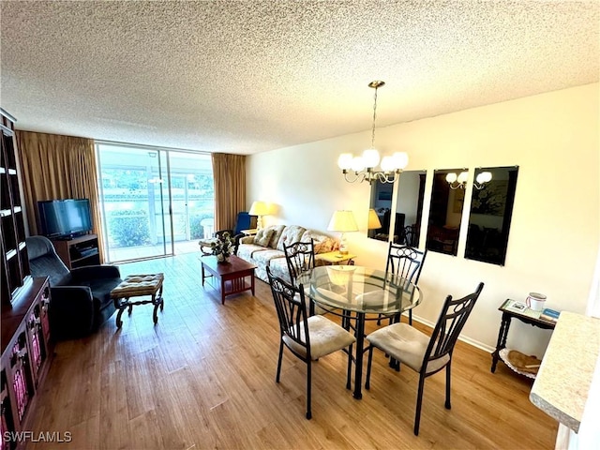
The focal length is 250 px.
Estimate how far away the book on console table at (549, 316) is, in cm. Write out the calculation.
Opposite edges: (541, 312), (559, 317)
Real size ≈ 15.2 cm
Size in the image = sqrt((559 - 541)^2 + (317 - 312)^2) = 19 px
Depth = focal length * real size / size in the image = 250 * 15.2 / 19 = 200.0 cm
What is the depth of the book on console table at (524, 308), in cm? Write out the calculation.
Opposite edges: (504, 303), (541, 314)
Real size ≈ 33.8 cm
Size in the image = sqrt((541 - 504)^2 + (314 - 303)^2) = 39 px
Depth = focal length * real size / size in the image = 250 * 33.8 / 39 = 216.7 cm
